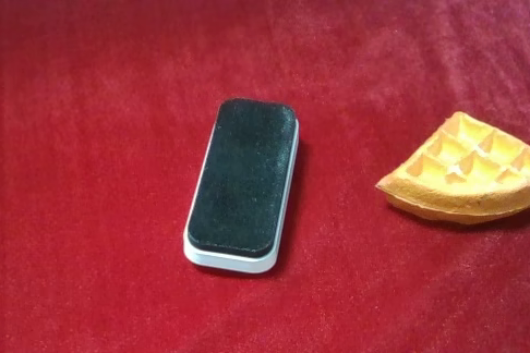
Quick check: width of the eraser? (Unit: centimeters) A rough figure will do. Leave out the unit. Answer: 6
